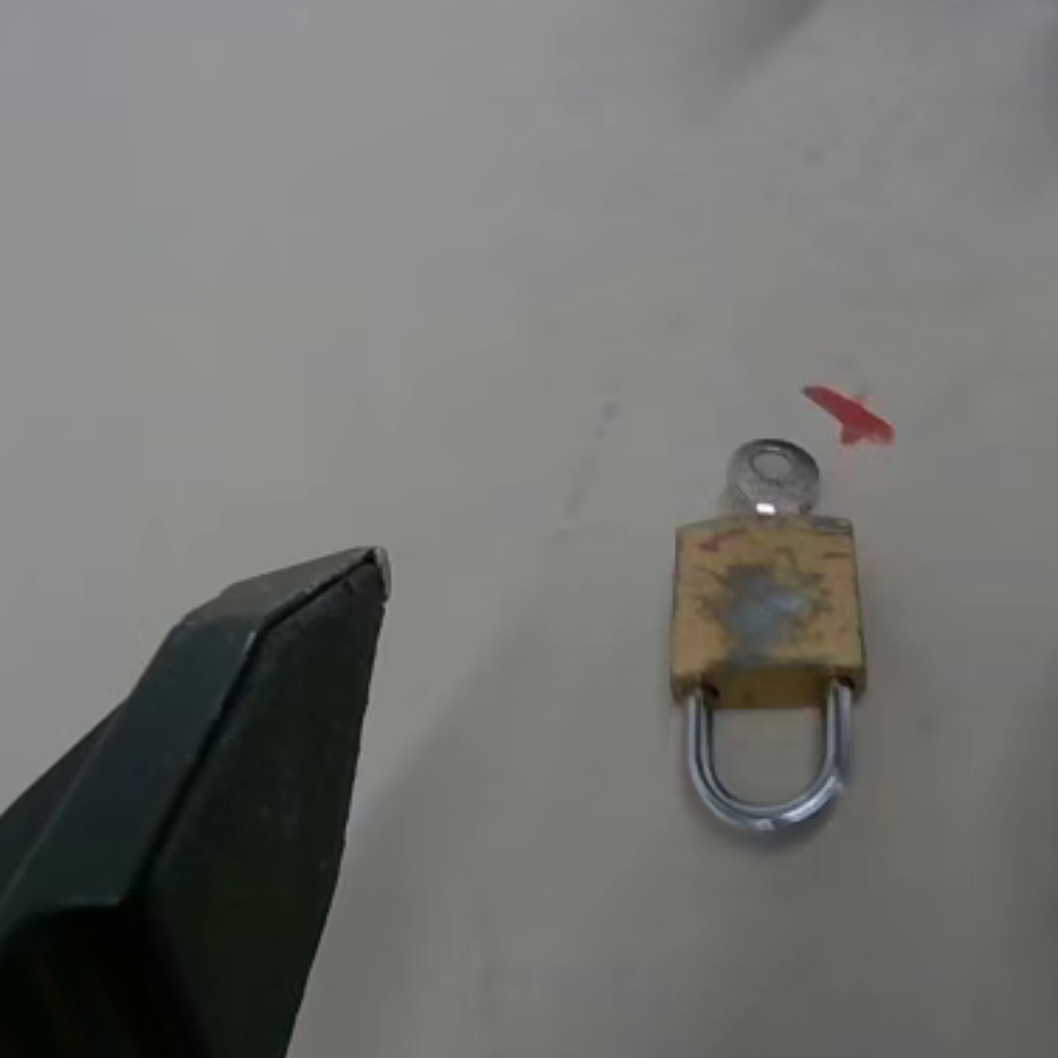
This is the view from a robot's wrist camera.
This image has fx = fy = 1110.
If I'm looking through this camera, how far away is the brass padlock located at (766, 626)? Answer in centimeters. Roughly 12.5 centimeters.
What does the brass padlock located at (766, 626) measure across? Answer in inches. Just about 0.8 inches.
